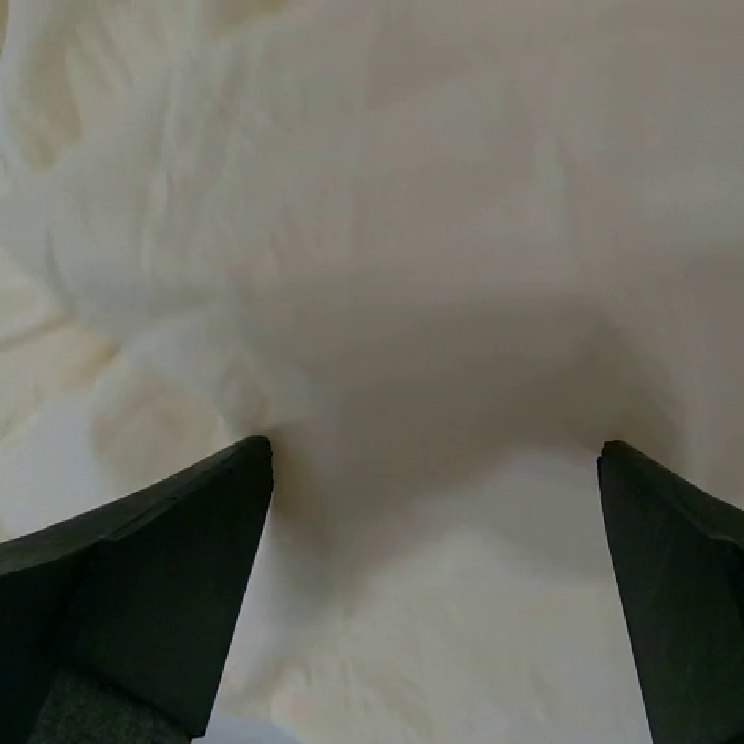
> Tell me how much farther the gripper must advance to line up with the cloth located at (x=440, y=245).
Around 3.1 centimetres to go.
> how far sideways is the cloth located at (x=440, y=245) from the tool tip
Something like 0.2 centimetres to the right.
